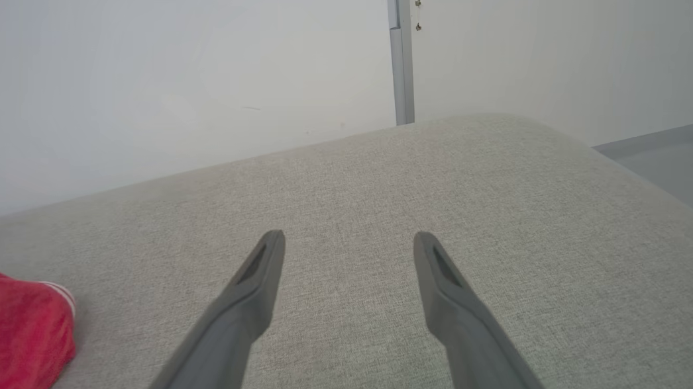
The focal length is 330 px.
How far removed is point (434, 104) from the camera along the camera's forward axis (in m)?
0.670

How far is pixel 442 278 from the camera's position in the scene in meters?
0.088

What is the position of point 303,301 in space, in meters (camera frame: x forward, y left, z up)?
(0.209, 0.027, -0.067)

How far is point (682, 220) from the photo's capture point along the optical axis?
0.227m

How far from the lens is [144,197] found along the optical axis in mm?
354

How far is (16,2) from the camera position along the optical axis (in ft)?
1.305

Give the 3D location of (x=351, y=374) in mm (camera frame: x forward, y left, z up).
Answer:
(171, -3, -93)

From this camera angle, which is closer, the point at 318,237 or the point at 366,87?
the point at 318,237

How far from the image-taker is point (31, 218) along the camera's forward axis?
14.34 inches

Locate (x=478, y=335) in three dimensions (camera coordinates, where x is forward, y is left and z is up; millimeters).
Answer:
(73, -29, -31)

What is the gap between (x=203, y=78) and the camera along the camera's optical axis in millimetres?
501

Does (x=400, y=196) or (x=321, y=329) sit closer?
(x=321, y=329)

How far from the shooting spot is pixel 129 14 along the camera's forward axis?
0.436 metres

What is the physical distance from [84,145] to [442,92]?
64.6cm

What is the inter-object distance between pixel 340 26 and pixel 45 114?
0.470m

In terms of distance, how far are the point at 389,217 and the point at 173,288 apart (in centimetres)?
16.7

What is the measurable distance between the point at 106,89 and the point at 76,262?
328 millimetres

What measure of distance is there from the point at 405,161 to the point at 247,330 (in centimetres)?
27.5

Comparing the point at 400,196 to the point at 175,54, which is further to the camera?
the point at 175,54

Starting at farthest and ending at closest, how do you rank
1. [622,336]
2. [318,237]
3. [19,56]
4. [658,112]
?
[658,112] → [19,56] → [318,237] → [622,336]

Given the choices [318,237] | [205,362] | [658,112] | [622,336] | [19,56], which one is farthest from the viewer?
[658,112]

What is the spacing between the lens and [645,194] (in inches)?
10.05

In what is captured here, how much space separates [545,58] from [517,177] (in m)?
0.518
